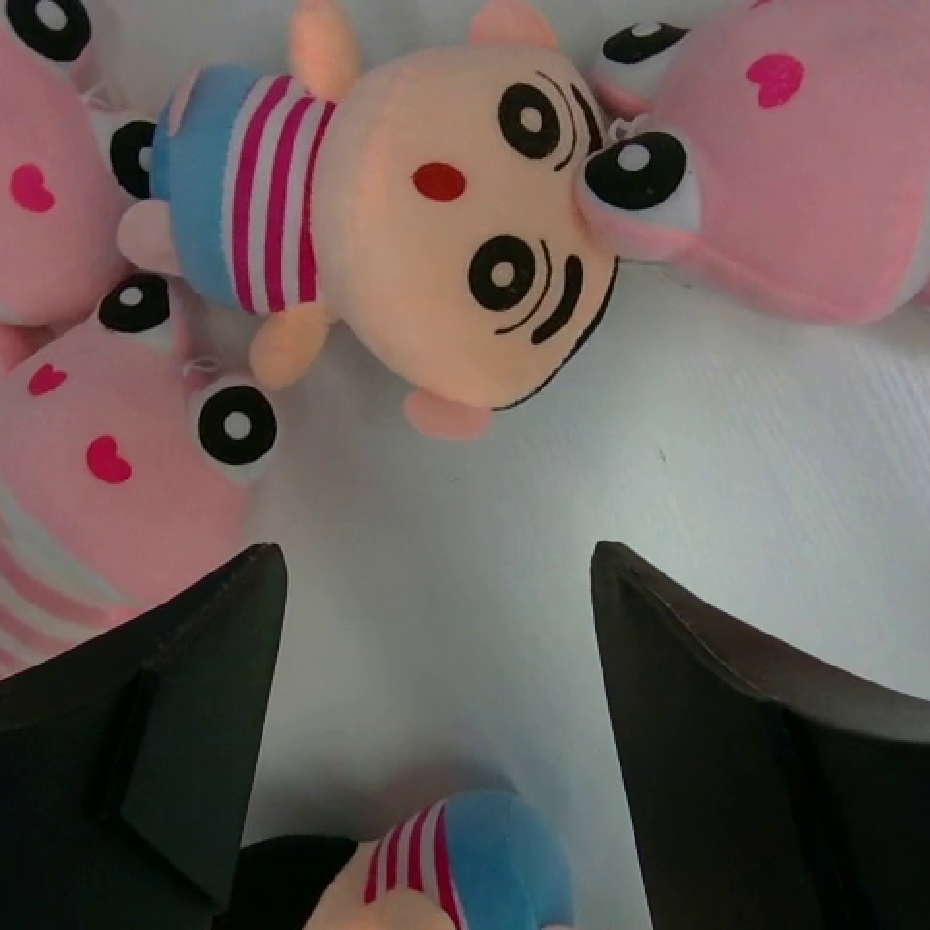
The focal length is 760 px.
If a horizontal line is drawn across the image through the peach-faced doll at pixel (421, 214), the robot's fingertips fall below it.
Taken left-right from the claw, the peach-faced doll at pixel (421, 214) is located 0.5 centimetres left.
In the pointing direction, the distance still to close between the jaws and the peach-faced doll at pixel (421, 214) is 11.7 centimetres.
